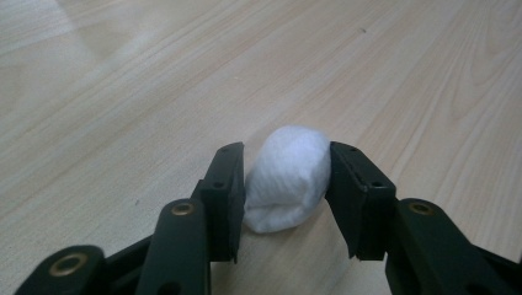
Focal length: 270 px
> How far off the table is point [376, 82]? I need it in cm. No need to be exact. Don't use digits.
Zero centimetres
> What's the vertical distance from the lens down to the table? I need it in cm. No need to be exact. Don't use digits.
Eleven centimetres
